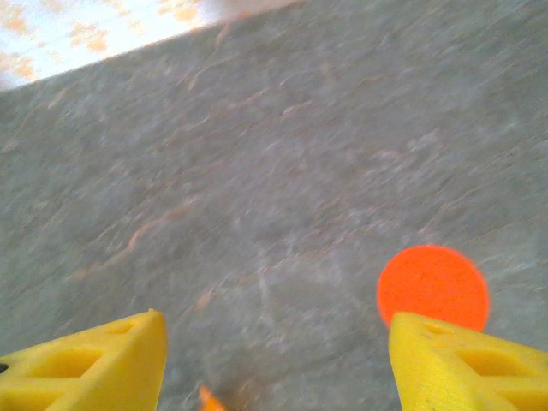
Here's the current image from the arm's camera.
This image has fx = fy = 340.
closest to cam between point x=533, y=295 and point x=412, y=109? Answer in a sentence.
Answer: That's point x=533, y=295.
Now determine: point x=455, y=285 or point x=271, y=348, which is farther from the camera? Answer in a sentence.
Answer: Point x=271, y=348 is the farther one.
What's the z-distance of point x=433, y=351 from the camera? Tell me briefly.
Answer: About 0.069 m from the camera.
how far away is point x=27, y=107 from the camera in this shot
Tell me briefly.
Answer: Estimated at 0.513 m.
Does point x=94, y=69 lie beyond 0.22 m of the camera?
Answer: Yes
